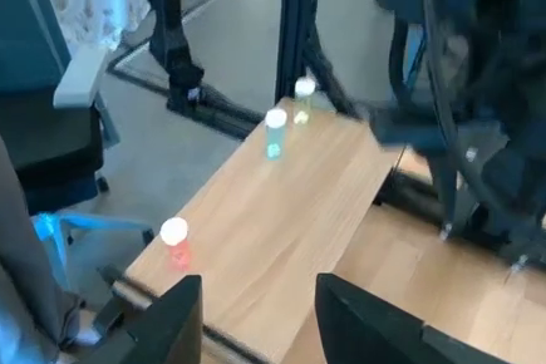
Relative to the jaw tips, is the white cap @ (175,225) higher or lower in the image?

higher

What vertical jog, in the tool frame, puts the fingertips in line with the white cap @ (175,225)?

down: 93 millimeters

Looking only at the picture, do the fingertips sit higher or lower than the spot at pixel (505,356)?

higher

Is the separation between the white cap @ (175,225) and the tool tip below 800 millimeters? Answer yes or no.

yes

